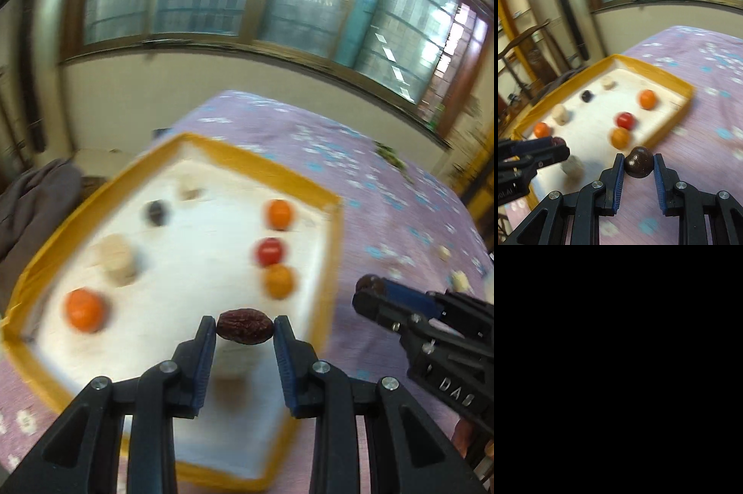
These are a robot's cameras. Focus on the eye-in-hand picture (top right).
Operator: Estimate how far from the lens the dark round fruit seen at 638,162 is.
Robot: Around 11.1 cm.
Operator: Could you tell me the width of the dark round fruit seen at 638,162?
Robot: Around 2.4 cm.
